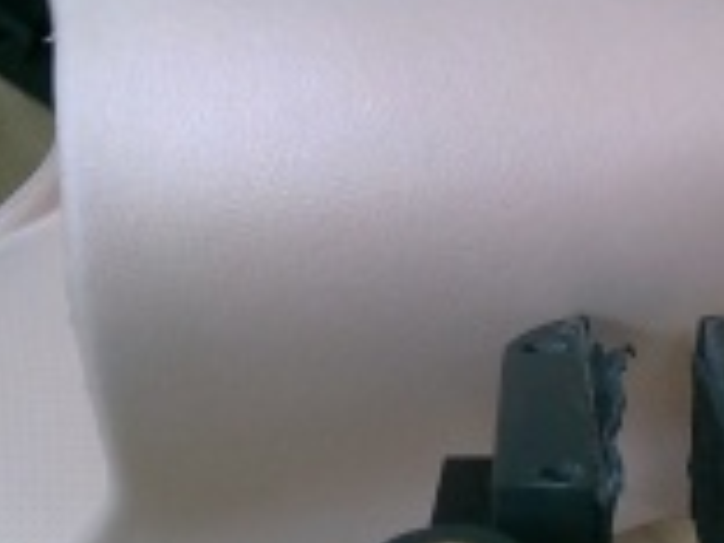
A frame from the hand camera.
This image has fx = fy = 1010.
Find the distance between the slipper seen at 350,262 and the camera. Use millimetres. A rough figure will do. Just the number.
118

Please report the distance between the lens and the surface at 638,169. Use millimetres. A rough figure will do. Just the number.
97

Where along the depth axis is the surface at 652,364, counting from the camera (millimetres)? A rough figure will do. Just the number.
104

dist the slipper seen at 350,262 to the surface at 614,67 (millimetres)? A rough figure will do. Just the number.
37

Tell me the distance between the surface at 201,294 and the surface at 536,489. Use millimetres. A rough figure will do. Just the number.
44

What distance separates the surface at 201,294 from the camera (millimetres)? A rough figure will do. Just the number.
104

